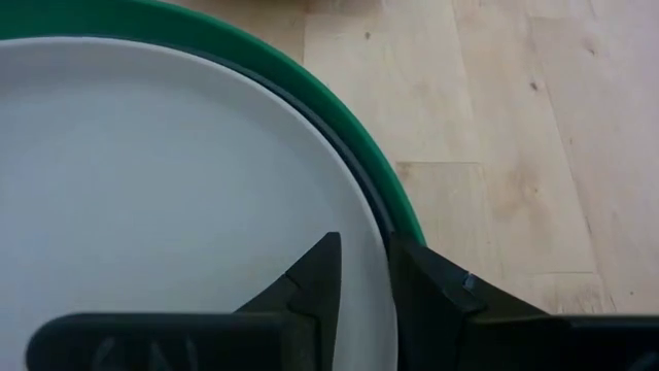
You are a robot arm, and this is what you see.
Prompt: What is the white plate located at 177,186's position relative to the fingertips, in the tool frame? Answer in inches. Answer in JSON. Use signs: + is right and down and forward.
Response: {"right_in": -2.8, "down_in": -0.4, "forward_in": 1.1}

